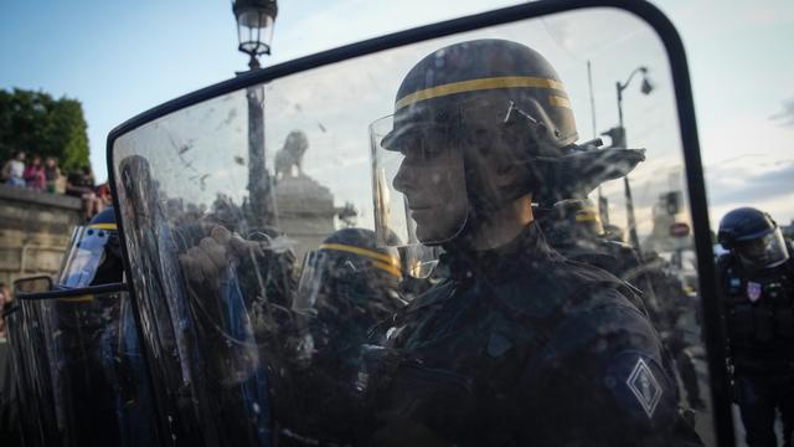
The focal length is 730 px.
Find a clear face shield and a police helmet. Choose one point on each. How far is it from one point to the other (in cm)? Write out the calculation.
Clear face shield: at (436, 170), depth ~ 108.0 cm
Police helmet: at (494, 123), depth ~ 107.3 cm
Gap across the image ~ 11.0 cm
Depth gap = 108.0 - 107.3 = 0.7 cm
Total distance = sqrt(gap across the image**2 + depth gap**2) = sqrt(11.0**2 + 0.7**2) = 11.0 cm
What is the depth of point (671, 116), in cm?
85.5
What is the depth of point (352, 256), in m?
1.03
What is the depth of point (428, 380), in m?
1.00
